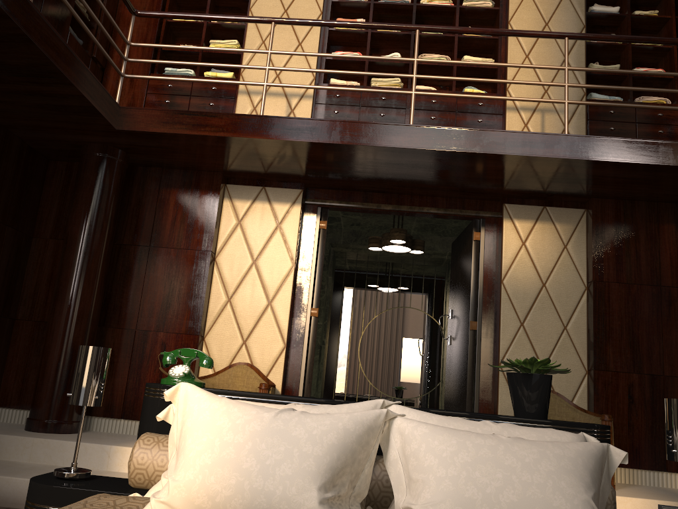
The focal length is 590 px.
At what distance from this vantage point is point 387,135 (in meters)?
3.70

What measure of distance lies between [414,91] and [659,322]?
2278 millimetres

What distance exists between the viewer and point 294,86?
3855mm

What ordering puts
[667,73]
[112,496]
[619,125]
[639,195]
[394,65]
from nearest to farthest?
1. [112,496]
2. [667,73]
3. [639,195]
4. [619,125]
5. [394,65]

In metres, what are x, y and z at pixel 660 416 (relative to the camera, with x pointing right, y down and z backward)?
(2.11, 1.06, -3.86)

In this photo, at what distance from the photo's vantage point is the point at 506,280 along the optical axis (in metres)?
4.20

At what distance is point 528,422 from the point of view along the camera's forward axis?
186 cm

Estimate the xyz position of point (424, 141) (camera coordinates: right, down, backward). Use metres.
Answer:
(0.53, -0.71, -3.68)

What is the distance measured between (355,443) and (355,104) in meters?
3.74

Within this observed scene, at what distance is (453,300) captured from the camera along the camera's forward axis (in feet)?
16.2

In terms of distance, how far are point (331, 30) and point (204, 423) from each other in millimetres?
4280

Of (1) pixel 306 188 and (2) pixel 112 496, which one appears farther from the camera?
(1) pixel 306 188

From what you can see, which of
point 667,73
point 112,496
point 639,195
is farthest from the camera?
point 639,195

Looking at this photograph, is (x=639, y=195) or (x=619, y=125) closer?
(x=639, y=195)

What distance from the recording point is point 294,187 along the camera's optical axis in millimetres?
4478

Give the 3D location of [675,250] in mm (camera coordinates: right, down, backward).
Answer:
(2351, -25, -4101)

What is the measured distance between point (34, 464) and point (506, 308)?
3122mm

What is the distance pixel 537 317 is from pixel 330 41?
2.87m

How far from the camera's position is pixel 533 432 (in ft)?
5.29

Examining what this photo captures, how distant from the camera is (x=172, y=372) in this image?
2.00 m

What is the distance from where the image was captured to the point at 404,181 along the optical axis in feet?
14.0

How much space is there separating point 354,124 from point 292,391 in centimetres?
192
